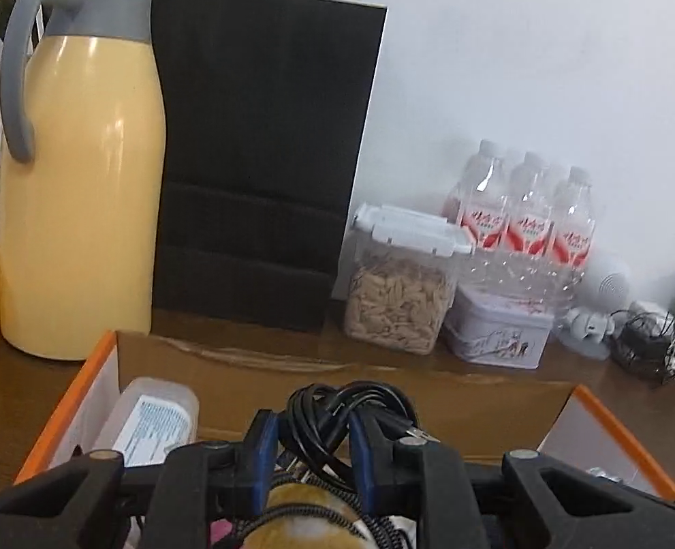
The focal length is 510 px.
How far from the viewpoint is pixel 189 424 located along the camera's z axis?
0.782 ft

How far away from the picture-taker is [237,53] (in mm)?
448

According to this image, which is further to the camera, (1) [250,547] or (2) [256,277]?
(2) [256,277]

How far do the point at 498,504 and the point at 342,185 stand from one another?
410 millimetres

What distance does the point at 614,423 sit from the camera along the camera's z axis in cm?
29.5

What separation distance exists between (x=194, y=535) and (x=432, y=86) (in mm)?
581

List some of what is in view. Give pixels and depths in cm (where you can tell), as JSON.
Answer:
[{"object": "open orange cardboard box", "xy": [65, 412], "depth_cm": 20.4}, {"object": "coiled black cable", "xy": [341, 408]}]

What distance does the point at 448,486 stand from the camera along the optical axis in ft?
0.274

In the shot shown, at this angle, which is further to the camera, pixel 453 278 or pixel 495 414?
pixel 453 278

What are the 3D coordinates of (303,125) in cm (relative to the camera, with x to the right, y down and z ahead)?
(-3.1, -14.0, 46.3)

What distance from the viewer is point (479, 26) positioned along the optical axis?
54.7cm

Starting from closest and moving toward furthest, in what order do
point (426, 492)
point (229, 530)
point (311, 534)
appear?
point (426, 492), point (229, 530), point (311, 534)

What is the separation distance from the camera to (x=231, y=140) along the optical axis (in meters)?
0.469

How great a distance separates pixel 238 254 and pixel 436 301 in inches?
7.90

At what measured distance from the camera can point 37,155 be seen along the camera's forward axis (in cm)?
30.9

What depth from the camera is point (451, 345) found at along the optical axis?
54.7 centimetres

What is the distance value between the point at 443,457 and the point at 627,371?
2.038 ft

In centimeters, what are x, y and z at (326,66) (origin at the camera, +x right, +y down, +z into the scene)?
(-0.9, -19.3, 44.6)
